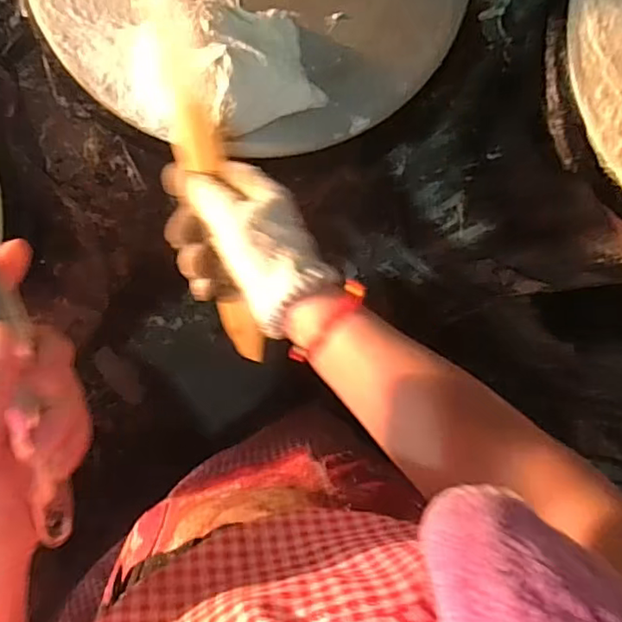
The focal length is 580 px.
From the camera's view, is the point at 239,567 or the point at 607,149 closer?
the point at 239,567

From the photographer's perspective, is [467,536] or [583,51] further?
[583,51]

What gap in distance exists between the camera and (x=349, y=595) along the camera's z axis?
0.837ft

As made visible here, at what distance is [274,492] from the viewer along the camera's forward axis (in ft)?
1.461

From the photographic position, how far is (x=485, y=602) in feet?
0.668

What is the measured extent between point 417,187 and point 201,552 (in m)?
0.770

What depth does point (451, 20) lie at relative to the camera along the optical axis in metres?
0.526

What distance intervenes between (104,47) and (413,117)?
0.677 m

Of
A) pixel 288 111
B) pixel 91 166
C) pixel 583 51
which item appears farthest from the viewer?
pixel 91 166

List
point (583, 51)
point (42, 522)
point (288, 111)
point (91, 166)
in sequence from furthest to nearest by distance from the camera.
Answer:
point (91, 166) → point (583, 51) → point (288, 111) → point (42, 522)

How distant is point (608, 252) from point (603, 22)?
0.242 metres

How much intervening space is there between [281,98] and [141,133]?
0.122m

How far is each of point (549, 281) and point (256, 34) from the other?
53.9 cm

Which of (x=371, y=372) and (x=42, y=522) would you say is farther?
(x=371, y=372)

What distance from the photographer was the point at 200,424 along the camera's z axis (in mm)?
1371

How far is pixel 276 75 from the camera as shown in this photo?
476 mm

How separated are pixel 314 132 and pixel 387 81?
2.97 inches

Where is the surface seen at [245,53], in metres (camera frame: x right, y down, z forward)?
(-0.055, -0.206, 0.463)

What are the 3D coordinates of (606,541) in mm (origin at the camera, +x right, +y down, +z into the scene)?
(140, 112, 305)

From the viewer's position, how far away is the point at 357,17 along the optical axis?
501 mm

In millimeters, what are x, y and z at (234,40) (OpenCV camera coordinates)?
(-64, -217, 460)

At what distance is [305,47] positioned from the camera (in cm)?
49.3

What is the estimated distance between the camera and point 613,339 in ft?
3.296
